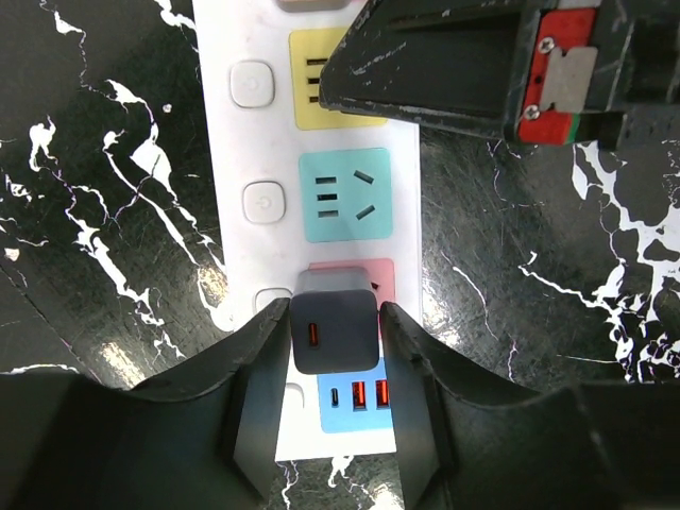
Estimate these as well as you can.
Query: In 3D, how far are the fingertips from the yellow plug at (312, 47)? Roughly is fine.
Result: 94 mm
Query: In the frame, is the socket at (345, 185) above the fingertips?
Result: yes
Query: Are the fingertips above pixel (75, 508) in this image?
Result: yes
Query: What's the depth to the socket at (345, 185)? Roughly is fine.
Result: 155 mm
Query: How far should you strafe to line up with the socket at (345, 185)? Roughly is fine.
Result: right 3 mm
